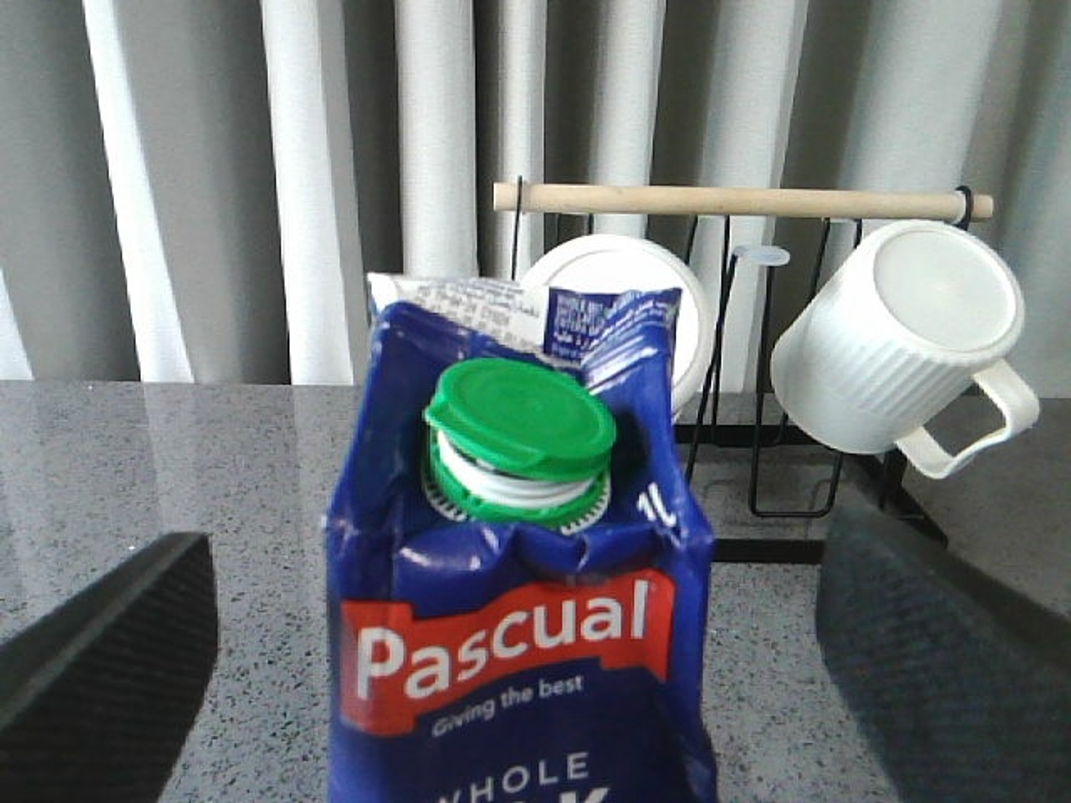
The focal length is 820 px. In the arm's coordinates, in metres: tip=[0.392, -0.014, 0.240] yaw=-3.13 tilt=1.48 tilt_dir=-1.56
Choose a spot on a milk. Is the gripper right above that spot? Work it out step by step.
Milk: pixel (527, 654)
Where the gripper would land: (524, 726)
Error right in the image ≈ 0.000 m
Error up in the image ≈ 0.006 m
Image right, in the arm's axes = (cos(yaw), sin(yaw)) = (cos(-3.13), sin(-3.13)) = (-1.000, -0.012)
Image up, in the arm's axes = (-sin(yaw), cos(yaw)) = (0.012, -1.000)
Move = error right × image right + error up × image up = 0.000 × (-1.000, -0.012) + 0.006 × (0.012, -1.000) = (0.000, -0.006) m
Goal = tip + move = (0.392, -0.014) + (0.000, -0.006) = (0.392, -0.020) m
Distance to move = √(0.000² + (-0.006)²) = 0.006 m
Lined up (within 0.02 m)? 0.006 < 0.02, so yes
